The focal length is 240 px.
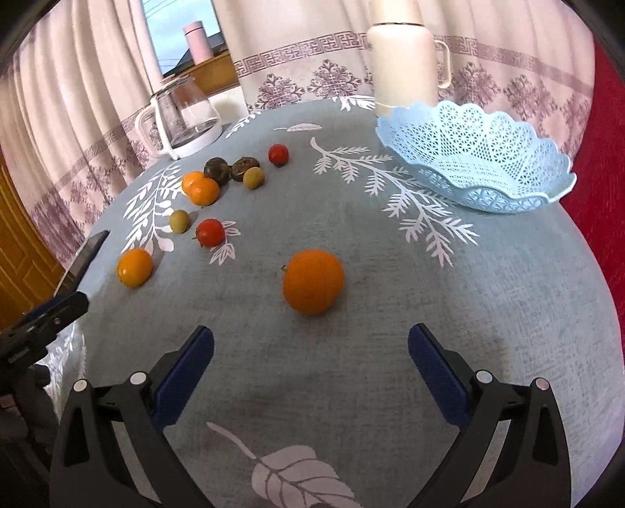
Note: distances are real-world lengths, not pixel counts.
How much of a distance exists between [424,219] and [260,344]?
158 mm

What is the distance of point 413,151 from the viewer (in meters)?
0.234

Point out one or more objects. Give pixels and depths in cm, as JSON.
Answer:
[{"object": "orange", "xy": [313, 281], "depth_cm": 13.4}, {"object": "light blue lattice basket", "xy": [480, 156], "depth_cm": 22.5}]

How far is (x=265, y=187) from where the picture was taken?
27.2cm

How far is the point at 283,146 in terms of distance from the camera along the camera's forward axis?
0.956ft

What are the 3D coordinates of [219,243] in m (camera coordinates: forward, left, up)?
(0.219, 0.087, 0.013)

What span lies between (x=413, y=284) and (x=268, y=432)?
0.125 metres

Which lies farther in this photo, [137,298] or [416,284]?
[137,298]

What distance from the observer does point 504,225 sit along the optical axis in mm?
156

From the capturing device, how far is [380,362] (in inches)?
4.58

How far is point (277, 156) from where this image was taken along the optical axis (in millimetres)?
291

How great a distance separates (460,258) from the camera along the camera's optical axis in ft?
0.488

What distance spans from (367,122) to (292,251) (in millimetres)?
303

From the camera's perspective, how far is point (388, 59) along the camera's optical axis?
0.885 feet

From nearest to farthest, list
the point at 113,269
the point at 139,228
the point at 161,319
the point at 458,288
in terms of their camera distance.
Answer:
the point at 458,288 < the point at 161,319 < the point at 113,269 < the point at 139,228

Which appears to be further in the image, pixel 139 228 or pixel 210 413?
pixel 139 228

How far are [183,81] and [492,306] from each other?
2.066 ft

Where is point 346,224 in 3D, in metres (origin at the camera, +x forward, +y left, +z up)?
(0.197, -0.030, 0.027)
